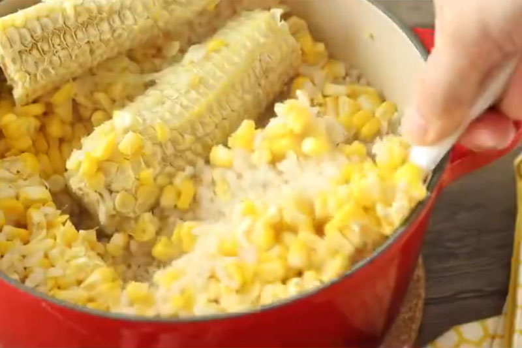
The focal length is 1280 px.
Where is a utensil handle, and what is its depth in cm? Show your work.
Position in the image: (476, 110)
Opposite edges: (420, 166), (518, 59)
Apparent size = √((518 - 420)² + (166 - 59)²) = 145 px
Actual size ≈ 6.5 cm
Distance from the camera = focal length · actual size / apparent size = 1280 · 6.5 / 145 = 57.4 cm
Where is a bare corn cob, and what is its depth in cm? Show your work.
Position in the image: (181, 122)
Opposite edges: (89, 208), (284, 24)
Apparent size = √((284 - 89)² + (208 - 24)²) = 268 px
Actual size ≈ 13.5 cm
Distance from the camera = focal length · actual size / apparent size = 1280 · 13.5 / 268 = 64.5 cm
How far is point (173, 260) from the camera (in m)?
0.613
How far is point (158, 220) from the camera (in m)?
0.632
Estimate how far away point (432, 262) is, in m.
0.712
